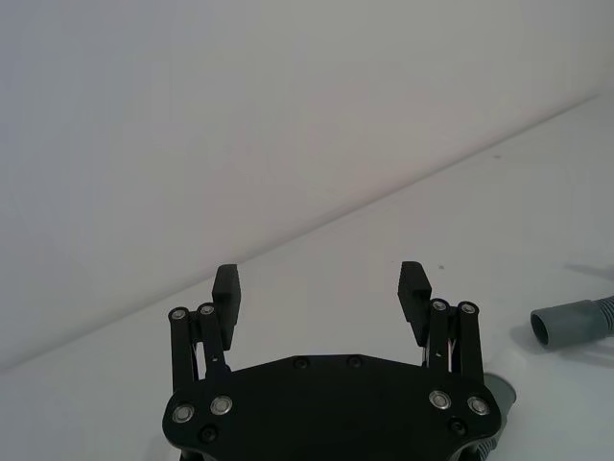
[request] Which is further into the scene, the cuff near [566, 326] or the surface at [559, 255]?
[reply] It's the surface at [559, 255].
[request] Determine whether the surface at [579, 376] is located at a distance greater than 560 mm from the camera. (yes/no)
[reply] No.
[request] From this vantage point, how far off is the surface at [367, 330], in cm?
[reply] Maybe 28.8 cm.
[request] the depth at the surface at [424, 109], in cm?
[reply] About 47.1 cm.
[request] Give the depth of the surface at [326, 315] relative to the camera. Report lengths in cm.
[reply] Around 30.4 cm.
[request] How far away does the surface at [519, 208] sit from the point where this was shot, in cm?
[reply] Around 42.0 cm.
